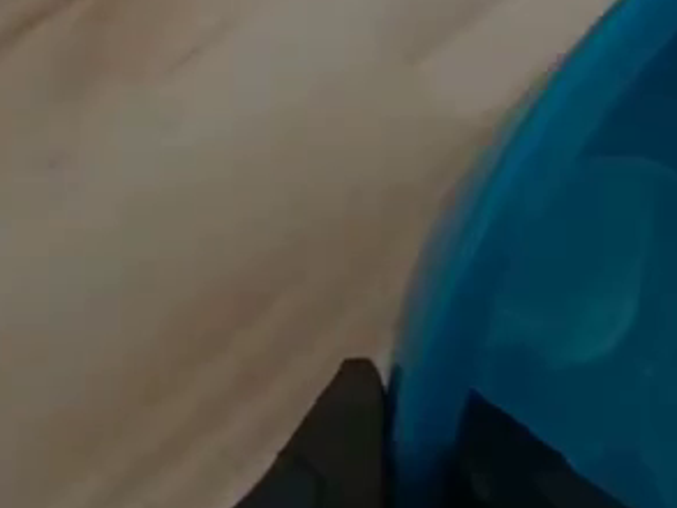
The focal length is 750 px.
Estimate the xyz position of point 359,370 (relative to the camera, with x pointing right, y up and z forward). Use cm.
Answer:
(0.3, -1.6, 10.2)

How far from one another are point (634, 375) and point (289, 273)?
9.2 centimetres

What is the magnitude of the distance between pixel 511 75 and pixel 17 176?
5.24 inches

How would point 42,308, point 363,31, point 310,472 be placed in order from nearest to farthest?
point 310,472, point 42,308, point 363,31

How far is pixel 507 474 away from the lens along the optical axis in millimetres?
71

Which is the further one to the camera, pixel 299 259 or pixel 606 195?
pixel 299 259

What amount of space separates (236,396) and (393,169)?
0.072 metres

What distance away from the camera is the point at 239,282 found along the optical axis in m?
0.187

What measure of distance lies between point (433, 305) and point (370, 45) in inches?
5.33

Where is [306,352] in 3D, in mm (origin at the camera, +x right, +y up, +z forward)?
(-8, -25, 189)

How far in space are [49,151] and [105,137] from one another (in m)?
0.013

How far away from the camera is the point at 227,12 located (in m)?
0.194

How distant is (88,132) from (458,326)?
0.429ft

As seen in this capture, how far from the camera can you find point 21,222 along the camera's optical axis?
17.7 cm

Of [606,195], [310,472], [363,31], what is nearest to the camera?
[310,472]

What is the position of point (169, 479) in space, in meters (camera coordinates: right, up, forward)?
(-0.040, -0.054, 0.178)

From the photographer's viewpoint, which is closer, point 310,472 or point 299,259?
point 310,472

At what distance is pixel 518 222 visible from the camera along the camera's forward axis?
0.260 ft

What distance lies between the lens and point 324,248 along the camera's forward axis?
0.193 meters

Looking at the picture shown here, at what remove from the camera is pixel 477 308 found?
0.264ft

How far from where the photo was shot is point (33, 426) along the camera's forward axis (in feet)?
0.566

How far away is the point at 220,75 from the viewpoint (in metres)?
0.191

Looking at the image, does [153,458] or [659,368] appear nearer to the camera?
[659,368]
